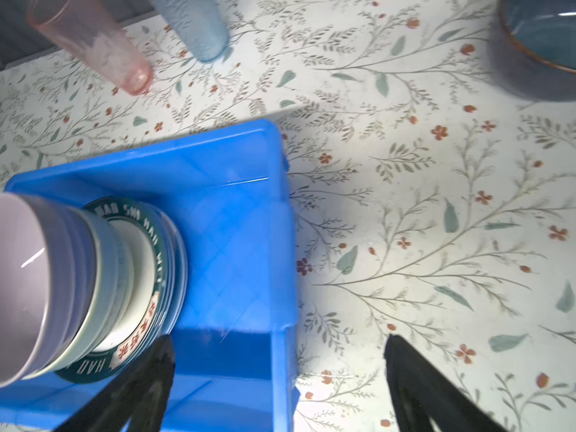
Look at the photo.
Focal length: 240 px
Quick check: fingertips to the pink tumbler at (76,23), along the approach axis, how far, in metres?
0.315 m
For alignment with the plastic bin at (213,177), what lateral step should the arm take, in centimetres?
left: 8.1 cm
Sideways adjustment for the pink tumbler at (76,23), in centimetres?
left: 25.4 cm
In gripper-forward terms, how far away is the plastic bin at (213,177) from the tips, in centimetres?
22.8 cm
